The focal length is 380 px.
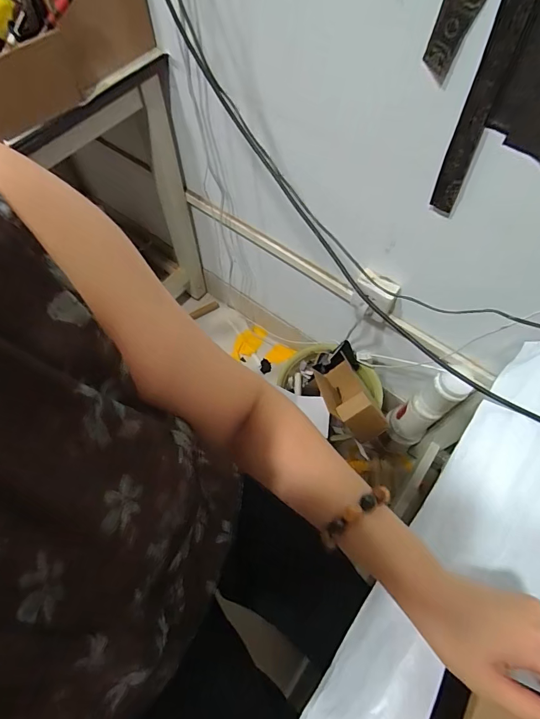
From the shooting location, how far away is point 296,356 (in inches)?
40.27

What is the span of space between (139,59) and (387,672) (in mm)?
1008

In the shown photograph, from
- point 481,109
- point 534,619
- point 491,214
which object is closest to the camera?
point 534,619

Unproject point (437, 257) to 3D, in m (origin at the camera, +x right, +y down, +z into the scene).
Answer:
(0.307, -0.179, 0.708)

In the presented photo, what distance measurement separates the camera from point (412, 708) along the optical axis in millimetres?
302

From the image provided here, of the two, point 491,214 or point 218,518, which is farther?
point 491,214

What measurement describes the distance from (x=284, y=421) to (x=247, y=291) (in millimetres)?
967

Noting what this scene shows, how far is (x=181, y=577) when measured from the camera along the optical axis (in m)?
0.342

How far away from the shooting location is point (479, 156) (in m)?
0.547

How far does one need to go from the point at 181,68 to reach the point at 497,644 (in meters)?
0.976

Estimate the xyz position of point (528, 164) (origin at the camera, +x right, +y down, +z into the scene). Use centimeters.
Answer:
(33.5, -24.6, 51.1)

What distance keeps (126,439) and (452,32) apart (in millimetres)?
579

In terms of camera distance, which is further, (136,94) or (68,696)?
(136,94)

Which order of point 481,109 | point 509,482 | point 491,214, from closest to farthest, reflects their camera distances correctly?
point 509,482 < point 481,109 < point 491,214

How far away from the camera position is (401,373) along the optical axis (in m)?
1.032

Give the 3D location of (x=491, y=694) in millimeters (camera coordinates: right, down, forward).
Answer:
(148, 225, 228)

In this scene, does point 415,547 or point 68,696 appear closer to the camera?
point 68,696

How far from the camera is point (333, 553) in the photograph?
56.3cm

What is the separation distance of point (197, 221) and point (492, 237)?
788mm

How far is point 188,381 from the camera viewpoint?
305mm

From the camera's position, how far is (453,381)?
0.783 metres

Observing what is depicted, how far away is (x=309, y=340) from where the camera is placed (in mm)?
1165

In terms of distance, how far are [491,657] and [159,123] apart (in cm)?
105.8
